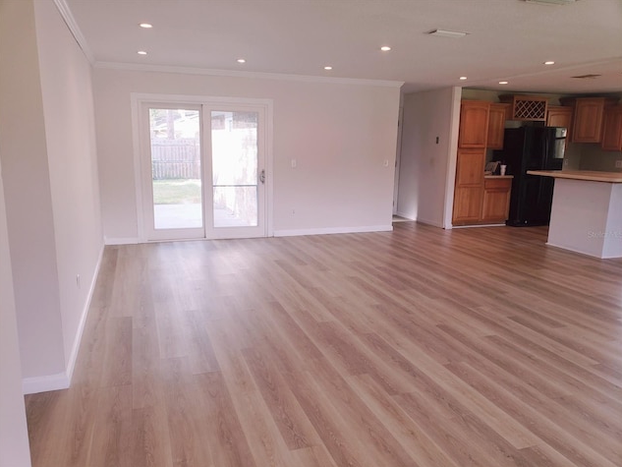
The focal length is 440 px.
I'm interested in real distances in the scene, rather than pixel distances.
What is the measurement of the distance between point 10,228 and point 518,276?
496 cm

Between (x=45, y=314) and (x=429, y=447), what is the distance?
227 cm

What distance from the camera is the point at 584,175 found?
629 cm

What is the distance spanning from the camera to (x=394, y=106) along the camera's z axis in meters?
7.49

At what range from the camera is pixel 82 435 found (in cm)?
224

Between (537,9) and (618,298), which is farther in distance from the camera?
(618,298)

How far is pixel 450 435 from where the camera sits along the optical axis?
90.1 inches

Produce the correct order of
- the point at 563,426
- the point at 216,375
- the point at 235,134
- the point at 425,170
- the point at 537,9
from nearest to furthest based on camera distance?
the point at 563,426 < the point at 216,375 < the point at 537,9 < the point at 235,134 < the point at 425,170

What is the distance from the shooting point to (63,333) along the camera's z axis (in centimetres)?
267

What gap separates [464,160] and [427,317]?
500 centimetres

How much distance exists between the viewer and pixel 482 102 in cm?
796

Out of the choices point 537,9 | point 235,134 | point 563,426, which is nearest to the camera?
point 563,426

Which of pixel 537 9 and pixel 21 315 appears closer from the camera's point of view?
pixel 21 315

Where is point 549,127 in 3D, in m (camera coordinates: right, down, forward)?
(4.56, -2.03, 8.37)

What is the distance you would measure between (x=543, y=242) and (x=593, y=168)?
3540mm

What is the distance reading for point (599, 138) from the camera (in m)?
8.74

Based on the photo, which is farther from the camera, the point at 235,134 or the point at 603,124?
the point at 603,124

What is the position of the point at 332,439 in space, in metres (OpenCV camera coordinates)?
(0.11, 1.06, 2.24)

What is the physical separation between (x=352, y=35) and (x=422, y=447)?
363 cm

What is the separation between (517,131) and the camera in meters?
8.33

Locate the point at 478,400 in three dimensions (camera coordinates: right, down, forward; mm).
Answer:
(995, 995, 2606)

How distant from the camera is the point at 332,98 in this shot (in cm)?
708

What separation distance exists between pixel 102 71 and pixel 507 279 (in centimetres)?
579
